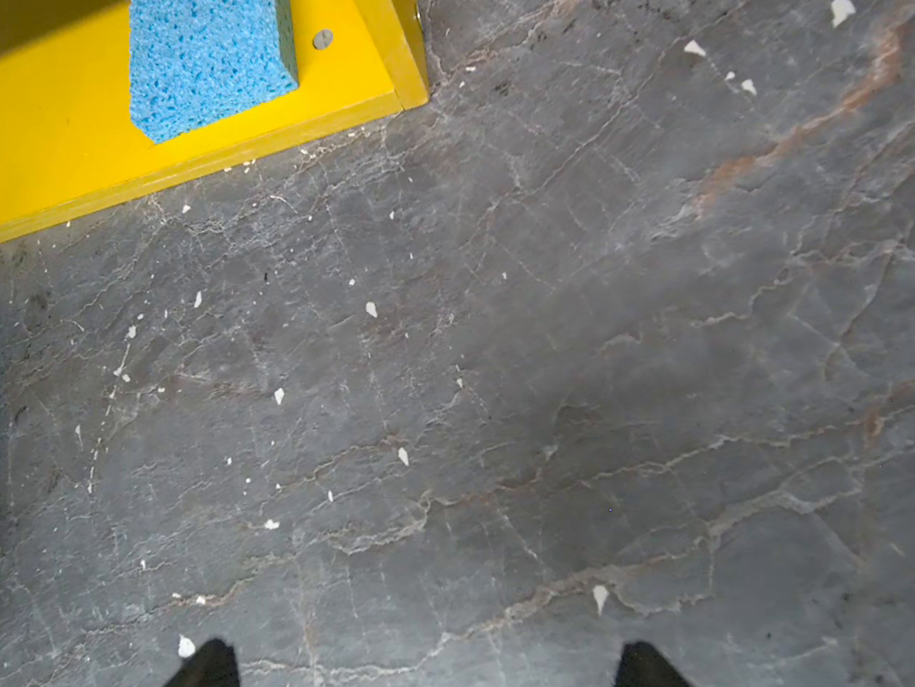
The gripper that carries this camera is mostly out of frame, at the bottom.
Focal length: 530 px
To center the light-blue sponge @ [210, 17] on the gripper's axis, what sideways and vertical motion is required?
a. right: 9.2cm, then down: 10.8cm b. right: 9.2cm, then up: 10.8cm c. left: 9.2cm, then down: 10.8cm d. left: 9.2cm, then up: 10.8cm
d. left: 9.2cm, then up: 10.8cm
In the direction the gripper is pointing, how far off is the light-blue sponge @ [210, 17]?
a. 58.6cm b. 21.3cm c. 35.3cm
b. 21.3cm
